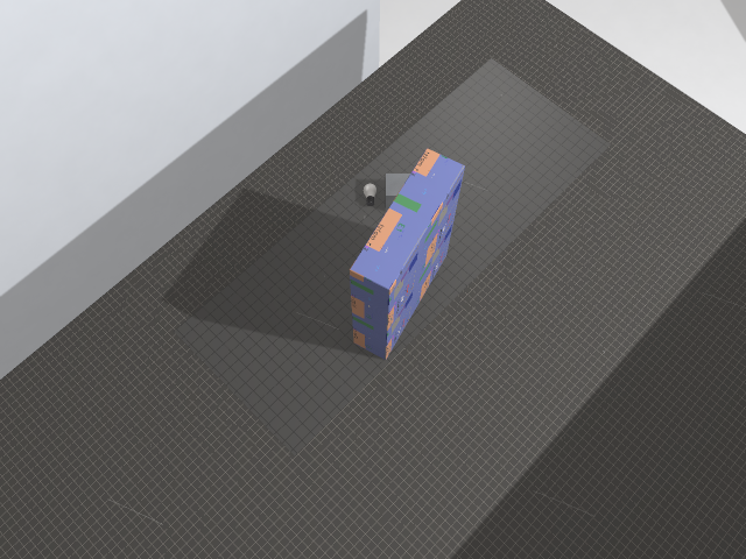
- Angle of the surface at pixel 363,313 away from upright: 0 deg
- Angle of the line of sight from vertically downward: 24 deg
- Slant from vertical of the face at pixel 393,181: 90 deg
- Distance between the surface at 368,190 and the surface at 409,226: 0.293 meters
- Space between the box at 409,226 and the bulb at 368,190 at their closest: 0.084 meters
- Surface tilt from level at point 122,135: 90 deg
